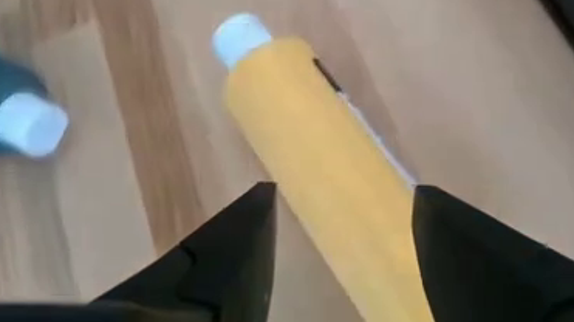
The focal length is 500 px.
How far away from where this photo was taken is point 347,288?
0.203 meters

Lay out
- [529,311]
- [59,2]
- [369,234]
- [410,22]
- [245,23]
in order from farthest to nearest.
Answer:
[59,2], [410,22], [245,23], [369,234], [529,311]

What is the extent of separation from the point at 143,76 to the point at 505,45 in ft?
0.636

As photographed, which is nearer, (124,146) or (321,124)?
(321,124)

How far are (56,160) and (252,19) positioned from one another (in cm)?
13.4

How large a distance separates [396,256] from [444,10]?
140 millimetres

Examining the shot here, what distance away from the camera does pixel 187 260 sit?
71 mm

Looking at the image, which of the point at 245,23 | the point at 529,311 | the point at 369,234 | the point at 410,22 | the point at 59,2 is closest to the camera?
the point at 529,311

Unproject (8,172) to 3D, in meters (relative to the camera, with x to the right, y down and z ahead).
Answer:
(-0.154, 0.006, 0.281)

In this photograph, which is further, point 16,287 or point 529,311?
point 16,287

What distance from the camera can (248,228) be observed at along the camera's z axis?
0.271 ft

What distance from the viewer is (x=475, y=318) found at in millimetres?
79

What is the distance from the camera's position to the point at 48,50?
29.7cm

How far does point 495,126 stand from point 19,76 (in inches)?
9.35

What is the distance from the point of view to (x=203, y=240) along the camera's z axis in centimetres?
7.8

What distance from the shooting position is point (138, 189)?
0.865 ft

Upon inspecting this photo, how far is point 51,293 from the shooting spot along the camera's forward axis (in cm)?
25.8

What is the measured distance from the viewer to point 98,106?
281 millimetres

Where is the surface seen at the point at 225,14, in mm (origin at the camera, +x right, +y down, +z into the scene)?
(-35, -83, 280)

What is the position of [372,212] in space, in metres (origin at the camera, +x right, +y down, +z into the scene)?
(0.033, 0.020, 0.194)

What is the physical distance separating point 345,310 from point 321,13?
6.01 inches

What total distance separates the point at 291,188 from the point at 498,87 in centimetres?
11.5

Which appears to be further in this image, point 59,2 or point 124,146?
point 59,2
